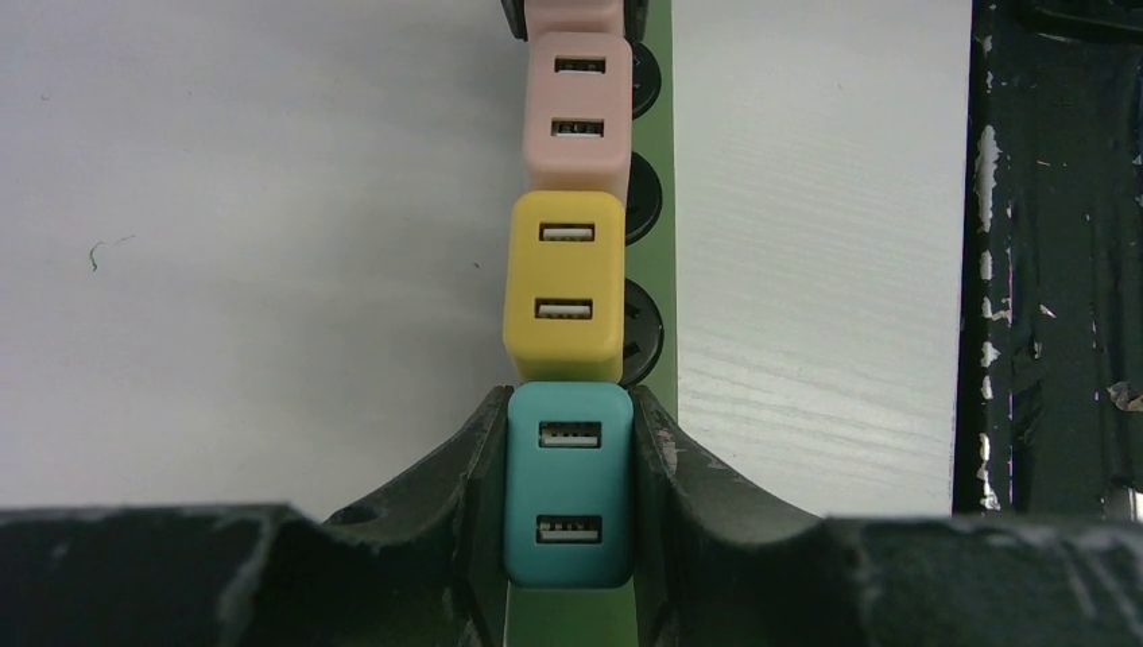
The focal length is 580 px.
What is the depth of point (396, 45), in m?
0.235
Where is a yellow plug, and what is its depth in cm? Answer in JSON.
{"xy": [564, 286], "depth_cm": 12.4}
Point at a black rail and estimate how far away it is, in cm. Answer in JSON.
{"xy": [1053, 270], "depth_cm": 21.0}
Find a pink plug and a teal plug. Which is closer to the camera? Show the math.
Pink plug: at (577, 111), depth ≈ 13.6 cm
Teal plug: at (566, 483), depth ≈ 11.2 cm
Compare the depths: 11.2 < 13.6
Answer: teal plug
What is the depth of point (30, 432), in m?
0.187
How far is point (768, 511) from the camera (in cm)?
7.3
